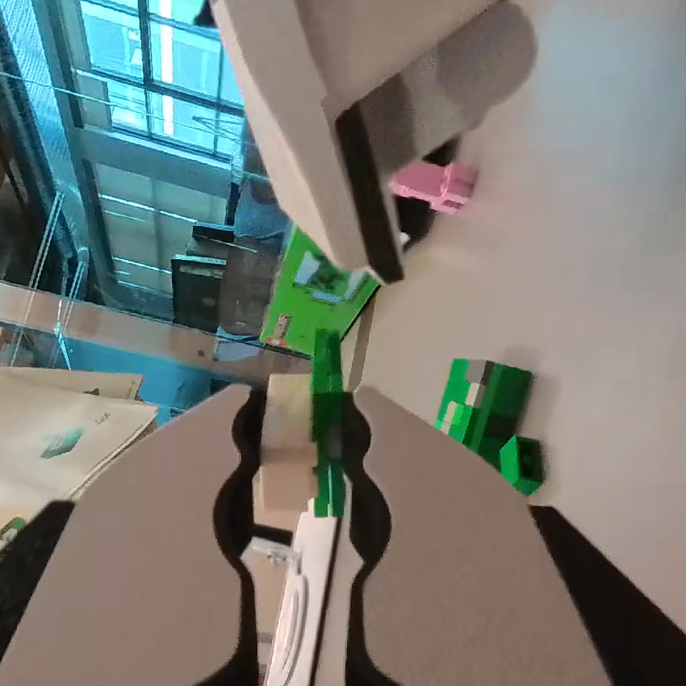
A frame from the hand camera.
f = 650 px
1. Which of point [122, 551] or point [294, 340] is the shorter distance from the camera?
point [122, 551]
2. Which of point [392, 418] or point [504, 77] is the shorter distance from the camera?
point [392, 418]
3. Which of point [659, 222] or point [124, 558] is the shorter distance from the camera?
point [124, 558]
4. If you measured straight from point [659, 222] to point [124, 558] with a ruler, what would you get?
around 15.7 cm
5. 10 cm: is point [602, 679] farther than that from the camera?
no
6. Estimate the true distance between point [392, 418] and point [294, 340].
around 54.6 cm
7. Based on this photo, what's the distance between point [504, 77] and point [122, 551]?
around 15.1 cm
